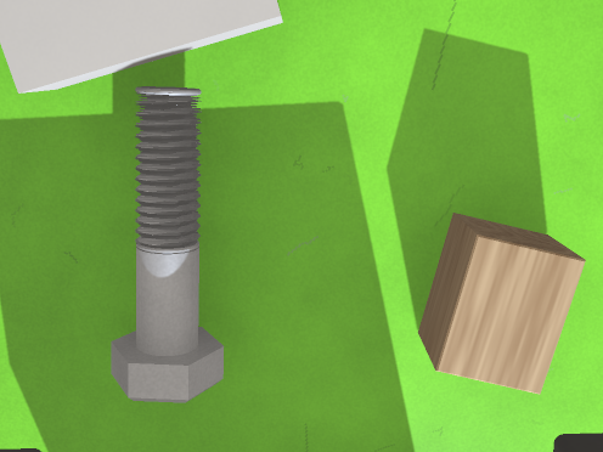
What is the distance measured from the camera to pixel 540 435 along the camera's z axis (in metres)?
0.198

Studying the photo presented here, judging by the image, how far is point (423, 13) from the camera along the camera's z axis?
172 mm

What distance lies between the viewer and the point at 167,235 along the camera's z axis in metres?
0.164

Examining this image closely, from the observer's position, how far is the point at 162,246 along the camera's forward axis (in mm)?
164

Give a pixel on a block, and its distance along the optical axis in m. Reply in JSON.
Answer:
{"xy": [499, 303], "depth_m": 0.163}

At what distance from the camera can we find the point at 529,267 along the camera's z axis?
161 millimetres

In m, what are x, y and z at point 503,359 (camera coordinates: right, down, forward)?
(0.048, 0.031, 0.166)

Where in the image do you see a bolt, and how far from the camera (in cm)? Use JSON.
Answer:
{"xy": [167, 259], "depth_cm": 16.5}

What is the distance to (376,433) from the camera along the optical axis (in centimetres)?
19.8

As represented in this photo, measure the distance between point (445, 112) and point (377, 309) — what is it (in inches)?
2.17

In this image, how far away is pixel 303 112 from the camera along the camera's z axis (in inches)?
6.98

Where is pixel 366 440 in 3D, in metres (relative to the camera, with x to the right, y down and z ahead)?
(0.018, 0.060, 0.198)

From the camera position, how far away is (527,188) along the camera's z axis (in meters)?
0.182
